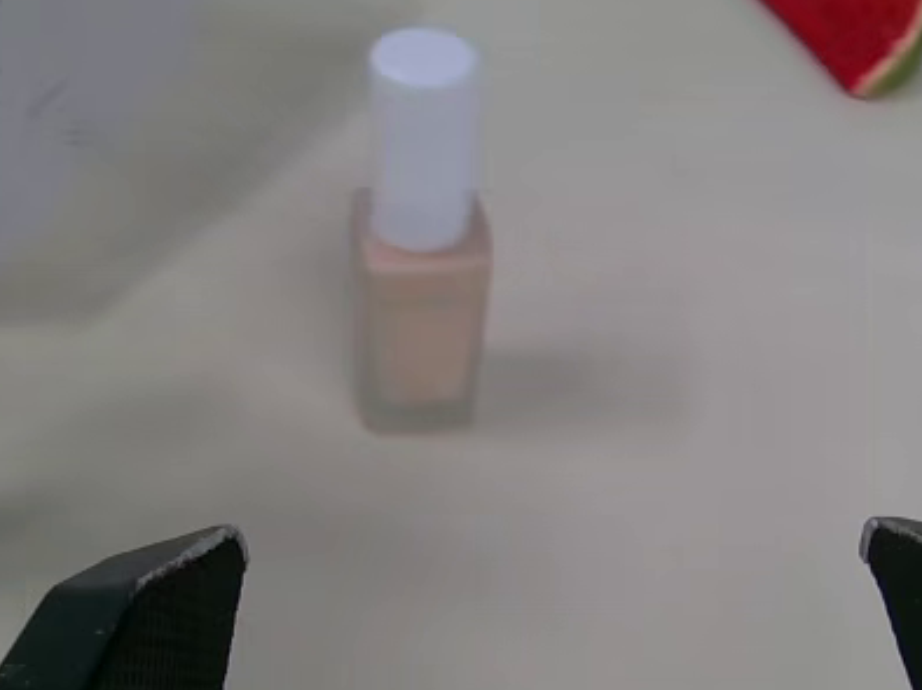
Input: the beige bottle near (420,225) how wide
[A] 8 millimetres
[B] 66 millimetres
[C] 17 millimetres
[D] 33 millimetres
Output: D
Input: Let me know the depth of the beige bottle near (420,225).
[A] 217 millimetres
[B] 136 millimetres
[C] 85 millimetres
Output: A
